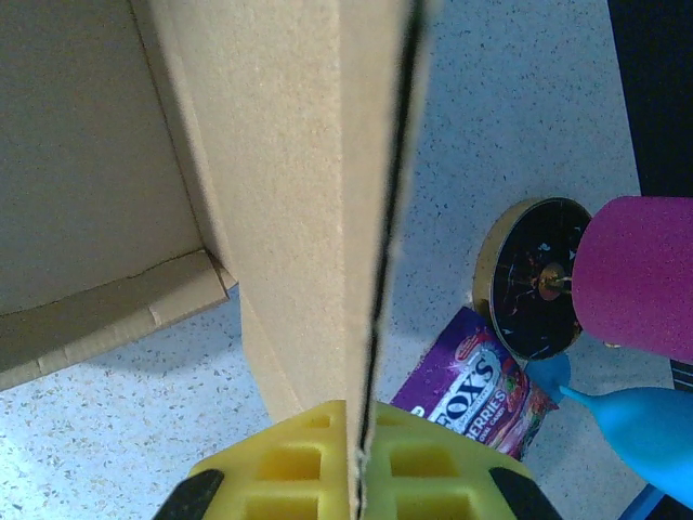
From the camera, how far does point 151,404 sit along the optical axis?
270 mm

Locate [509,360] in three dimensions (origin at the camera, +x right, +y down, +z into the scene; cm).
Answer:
(14.4, 8.6, 37.7)

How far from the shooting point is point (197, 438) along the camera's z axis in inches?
11.31

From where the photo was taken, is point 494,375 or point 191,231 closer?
point 191,231

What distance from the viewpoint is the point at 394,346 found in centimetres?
34.9

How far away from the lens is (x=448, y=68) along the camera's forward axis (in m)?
0.334

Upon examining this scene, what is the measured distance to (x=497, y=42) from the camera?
0.352 metres

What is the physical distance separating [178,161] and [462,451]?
230 millimetres

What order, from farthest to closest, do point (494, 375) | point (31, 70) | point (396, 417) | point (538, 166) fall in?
point (538, 166) → point (494, 375) → point (31, 70) → point (396, 417)

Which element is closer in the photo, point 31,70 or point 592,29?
point 31,70

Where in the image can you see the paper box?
[292, 195]

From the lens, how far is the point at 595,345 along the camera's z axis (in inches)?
18.59

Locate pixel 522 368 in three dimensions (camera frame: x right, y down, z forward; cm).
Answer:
(17.2, 10.3, 41.7)

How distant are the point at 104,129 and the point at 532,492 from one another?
0.247m

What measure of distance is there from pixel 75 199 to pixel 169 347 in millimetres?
104

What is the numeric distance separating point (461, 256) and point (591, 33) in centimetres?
25.4

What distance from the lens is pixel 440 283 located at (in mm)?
361

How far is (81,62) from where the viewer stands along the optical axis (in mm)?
208
